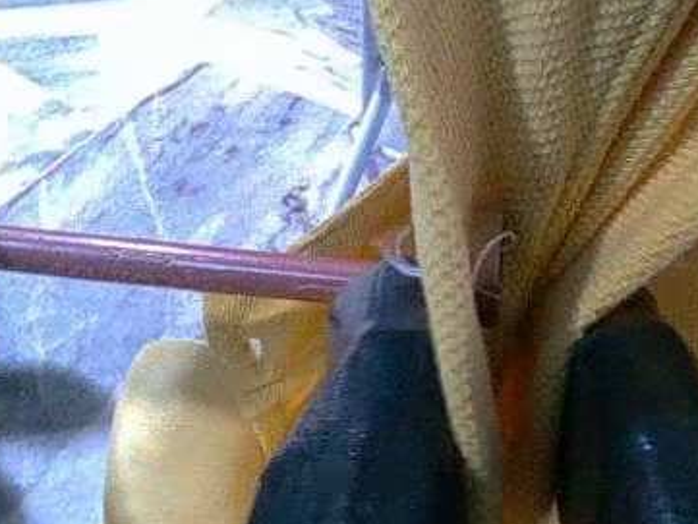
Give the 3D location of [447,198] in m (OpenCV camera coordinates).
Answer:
(0.008, -0.005, 0.066)

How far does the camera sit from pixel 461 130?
6.8cm

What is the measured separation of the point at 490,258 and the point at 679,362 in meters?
0.020

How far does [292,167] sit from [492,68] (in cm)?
122.1

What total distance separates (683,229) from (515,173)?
0.055ft

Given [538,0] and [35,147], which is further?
[35,147]

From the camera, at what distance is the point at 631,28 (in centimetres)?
6.6

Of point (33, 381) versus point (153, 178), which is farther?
point (153, 178)

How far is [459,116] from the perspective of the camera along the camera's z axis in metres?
0.068

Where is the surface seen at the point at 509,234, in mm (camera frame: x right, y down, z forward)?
(16, -3, 76)

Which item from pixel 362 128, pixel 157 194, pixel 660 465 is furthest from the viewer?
pixel 157 194

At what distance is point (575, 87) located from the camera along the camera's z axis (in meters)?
0.069

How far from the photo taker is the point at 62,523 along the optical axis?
34.69 inches

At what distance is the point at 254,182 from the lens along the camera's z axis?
1.242m

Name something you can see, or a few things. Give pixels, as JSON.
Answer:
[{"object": "hanger bar", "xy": [95, 254]}]

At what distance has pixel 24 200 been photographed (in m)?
1.144

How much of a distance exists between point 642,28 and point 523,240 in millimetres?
22

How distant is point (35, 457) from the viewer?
923mm
